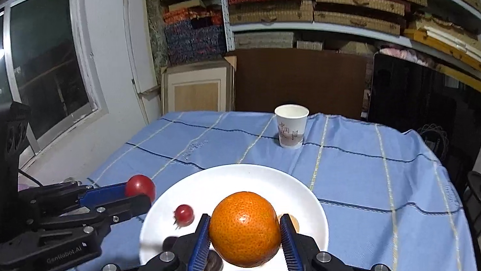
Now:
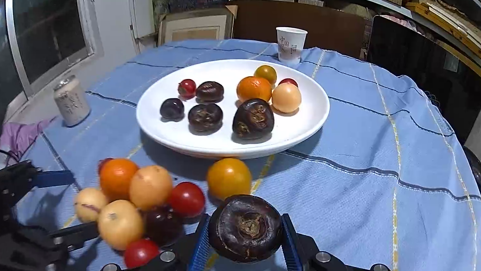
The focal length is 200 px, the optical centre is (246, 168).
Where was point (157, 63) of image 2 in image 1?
[157, 151]
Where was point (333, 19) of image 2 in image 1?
[333, 63]
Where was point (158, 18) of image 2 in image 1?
[159, 71]
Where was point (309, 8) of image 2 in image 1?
[308, 54]
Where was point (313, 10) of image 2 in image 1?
[312, 55]
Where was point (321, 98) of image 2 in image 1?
[320, 226]
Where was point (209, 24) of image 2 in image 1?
[210, 77]
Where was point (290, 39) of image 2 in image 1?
[290, 125]
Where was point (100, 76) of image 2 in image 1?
[106, 133]
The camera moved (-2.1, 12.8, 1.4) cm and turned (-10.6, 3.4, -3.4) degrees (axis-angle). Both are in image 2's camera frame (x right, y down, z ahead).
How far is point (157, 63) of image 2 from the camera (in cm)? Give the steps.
Match in image 1: (157, 151)
Lens distortion: too large to triangulate
Depth by eye ≈ 44.1 cm
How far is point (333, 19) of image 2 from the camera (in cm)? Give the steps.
Match in image 1: (333, 63)
Lens distortion: too large to triangulate
Depth by eye ≈ 85.9 cm
